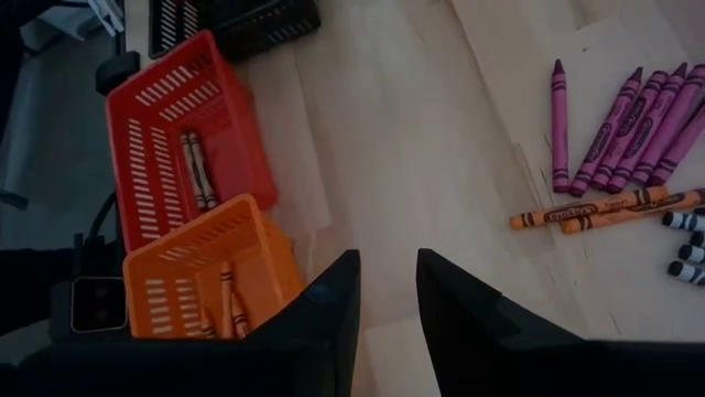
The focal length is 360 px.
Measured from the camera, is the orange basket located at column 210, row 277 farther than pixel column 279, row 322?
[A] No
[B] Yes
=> B
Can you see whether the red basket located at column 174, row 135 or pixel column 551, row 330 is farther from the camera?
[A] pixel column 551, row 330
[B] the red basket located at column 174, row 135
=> B
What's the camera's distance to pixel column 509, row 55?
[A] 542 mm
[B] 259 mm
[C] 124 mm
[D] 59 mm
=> B
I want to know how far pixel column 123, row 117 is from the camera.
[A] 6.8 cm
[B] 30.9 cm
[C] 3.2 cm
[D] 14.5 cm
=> B
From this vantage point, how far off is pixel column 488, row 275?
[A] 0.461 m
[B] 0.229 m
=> B
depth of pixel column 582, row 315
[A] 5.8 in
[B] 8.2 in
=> B
